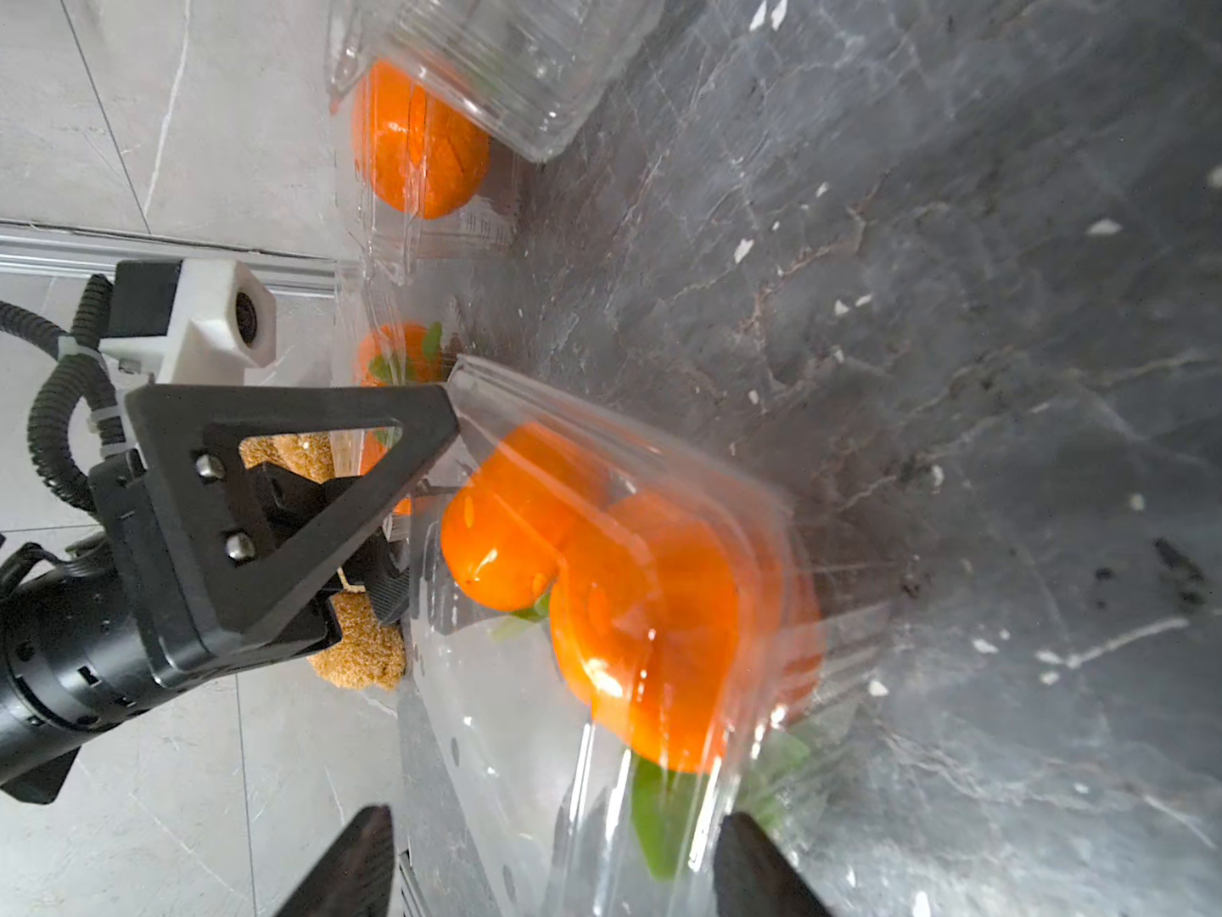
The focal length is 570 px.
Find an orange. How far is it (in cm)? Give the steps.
Pixel: (416, 143)
Endpoints: (377, 196), (443, 103)
Span in the image = sqrt((443 - 377)**2 + (196 - 103)**2) = 114 px
True span ~ 4.8 cm
Depth = focal length * true span / span in the image = 570 * 4.8 / 114 = 24.0 cm
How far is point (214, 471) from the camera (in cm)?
14.2
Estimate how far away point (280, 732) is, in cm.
69.5
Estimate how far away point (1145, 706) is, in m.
0.093
